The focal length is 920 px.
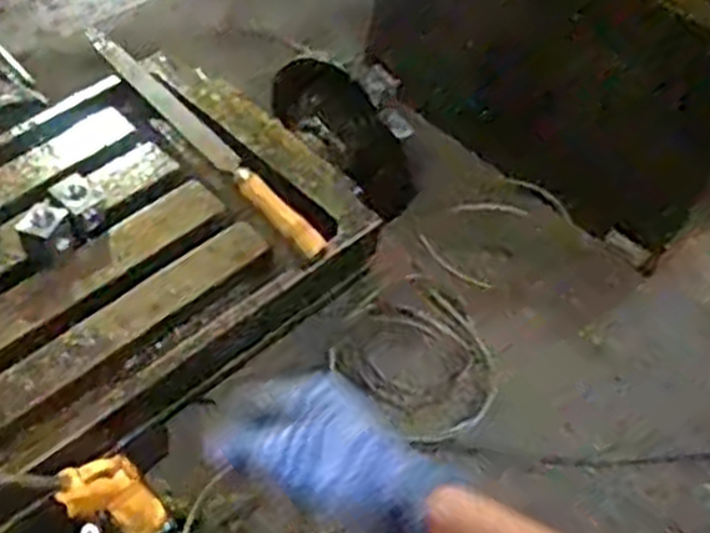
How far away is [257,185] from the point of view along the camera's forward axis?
24.68 inches

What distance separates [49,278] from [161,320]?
7.7cm

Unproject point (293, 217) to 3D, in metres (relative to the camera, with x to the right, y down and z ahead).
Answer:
(-0.043, -0.032, 0.609)

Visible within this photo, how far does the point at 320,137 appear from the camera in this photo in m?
0.750

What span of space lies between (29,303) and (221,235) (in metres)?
0.130

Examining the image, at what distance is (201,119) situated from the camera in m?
0.671

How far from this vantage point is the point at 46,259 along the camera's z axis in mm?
561

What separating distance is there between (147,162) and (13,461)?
0.237m

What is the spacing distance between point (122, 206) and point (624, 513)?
506 mm

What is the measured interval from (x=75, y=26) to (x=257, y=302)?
160.9cm

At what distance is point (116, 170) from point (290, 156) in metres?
0.127

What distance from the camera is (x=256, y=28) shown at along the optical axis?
2388mm

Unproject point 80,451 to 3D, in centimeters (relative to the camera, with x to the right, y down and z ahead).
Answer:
(-17.0, 11.4, 54.9)

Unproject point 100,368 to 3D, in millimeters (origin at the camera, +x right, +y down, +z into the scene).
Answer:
(-156, 62, 541)

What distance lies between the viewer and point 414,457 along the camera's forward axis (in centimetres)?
48.1

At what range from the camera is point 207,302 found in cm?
57.6

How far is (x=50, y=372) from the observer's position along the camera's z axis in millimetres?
518

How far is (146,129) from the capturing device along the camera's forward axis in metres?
0.680
